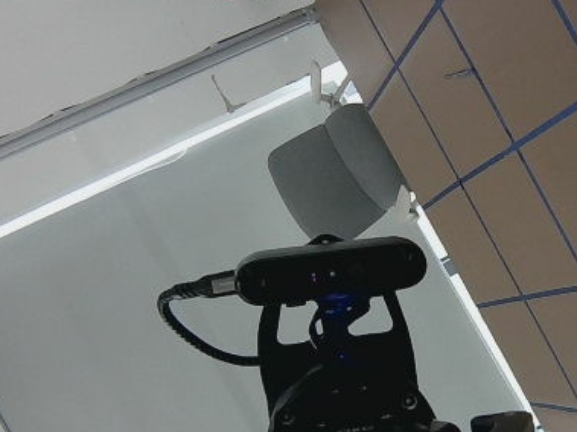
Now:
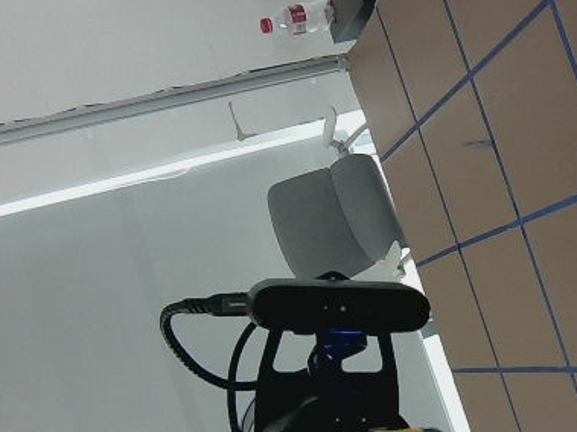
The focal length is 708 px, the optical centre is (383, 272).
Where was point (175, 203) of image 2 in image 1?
[178, 188]
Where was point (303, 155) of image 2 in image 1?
[297, 116]
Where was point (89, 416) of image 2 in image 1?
[137, 409]
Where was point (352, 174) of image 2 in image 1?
[348, 125]
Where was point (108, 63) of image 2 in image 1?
[83, 60]
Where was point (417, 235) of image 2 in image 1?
[418, 177]
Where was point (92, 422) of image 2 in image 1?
[141, 415]
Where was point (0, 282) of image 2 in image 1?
[25, 297]
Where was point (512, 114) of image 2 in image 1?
[487, 37]
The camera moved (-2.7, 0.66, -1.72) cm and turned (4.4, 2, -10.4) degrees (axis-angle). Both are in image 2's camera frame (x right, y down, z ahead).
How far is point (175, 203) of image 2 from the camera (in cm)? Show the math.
Match in image 1: (178, 188)
Lens distortion: small
With the camera's turn undone = (178, 188) rotated by (-4.4, -2, 10.4) degrees = (167, 204)
Parallax in x = 167 − 175 = -8 px, too small to triangulate
Estimated depth ≈ 259.1 cm
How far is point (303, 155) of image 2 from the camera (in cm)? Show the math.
Match in image 1: (297, 116)
Lens distortion: small
With the camera's turn undone = (297, 116) rotated by (-4.4, -2, 10.4) degrees = (298, 156)
Parallax in x = 298 − 303 = -5 px, too small to triangulate
Estimated depth ≈ 273.9 cm
